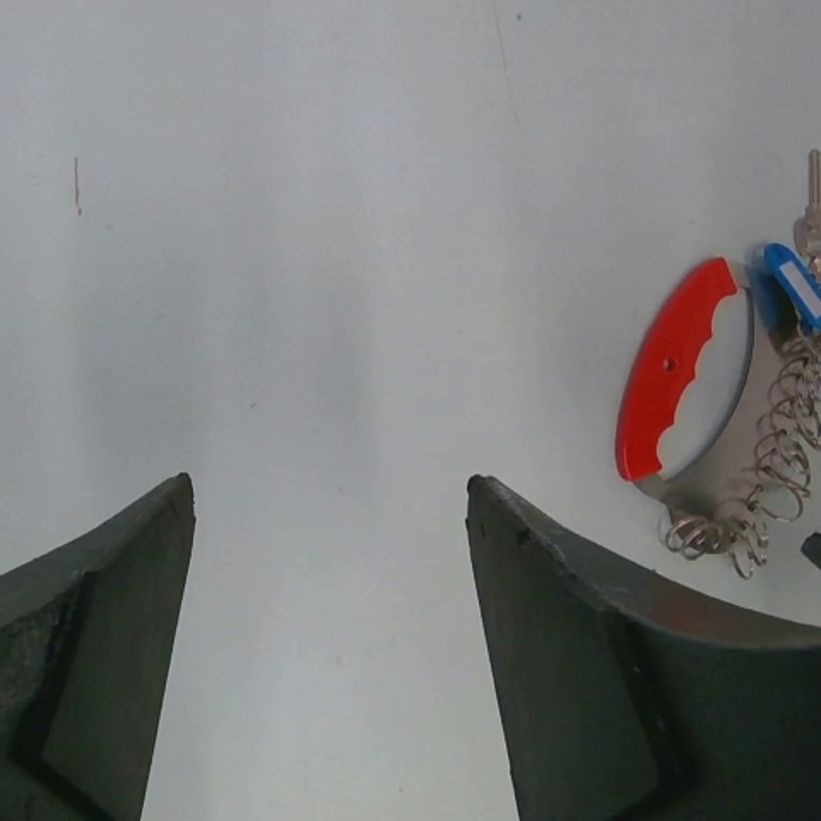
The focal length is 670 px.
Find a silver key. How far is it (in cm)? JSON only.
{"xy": [818, 230], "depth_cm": 33.4}
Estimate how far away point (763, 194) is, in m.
0.330
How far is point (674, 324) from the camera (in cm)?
32.2
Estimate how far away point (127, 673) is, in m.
0.104
